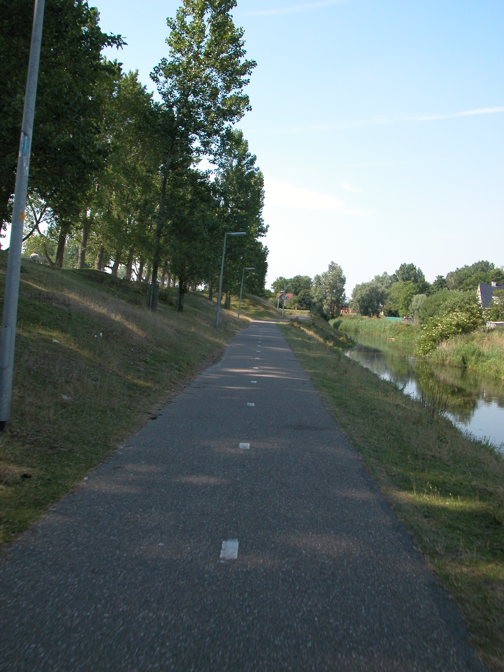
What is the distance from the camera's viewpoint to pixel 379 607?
3448mm

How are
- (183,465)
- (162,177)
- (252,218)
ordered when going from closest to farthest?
(183,465) → (162,177) → (252,218)

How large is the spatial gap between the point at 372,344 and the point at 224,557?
50001mm

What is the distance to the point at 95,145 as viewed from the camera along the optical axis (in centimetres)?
1049

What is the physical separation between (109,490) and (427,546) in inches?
126

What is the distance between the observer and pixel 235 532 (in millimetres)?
4487

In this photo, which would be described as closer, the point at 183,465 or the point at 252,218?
the point at 183,465

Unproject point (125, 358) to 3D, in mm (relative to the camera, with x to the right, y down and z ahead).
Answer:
(-3267, 593, 13000)

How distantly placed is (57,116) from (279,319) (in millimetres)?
60953

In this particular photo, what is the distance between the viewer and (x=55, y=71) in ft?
36.2

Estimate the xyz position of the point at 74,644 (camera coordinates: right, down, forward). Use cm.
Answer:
(-103, 180, 293)

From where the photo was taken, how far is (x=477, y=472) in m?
7.53

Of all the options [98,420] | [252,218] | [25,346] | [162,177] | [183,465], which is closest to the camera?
[183,465]

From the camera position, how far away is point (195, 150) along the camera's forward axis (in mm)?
27556

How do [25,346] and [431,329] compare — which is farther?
[431,329]

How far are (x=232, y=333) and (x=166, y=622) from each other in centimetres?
3157

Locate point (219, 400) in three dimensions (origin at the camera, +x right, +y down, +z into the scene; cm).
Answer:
(-71, 141, 1091)

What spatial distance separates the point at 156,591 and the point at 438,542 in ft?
8.41

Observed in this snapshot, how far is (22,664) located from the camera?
9.08ft

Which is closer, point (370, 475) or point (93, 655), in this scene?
point (93, 655)

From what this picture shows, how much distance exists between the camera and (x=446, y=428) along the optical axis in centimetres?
1135

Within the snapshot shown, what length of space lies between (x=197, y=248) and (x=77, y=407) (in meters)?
23.0

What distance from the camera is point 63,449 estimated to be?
644 cm
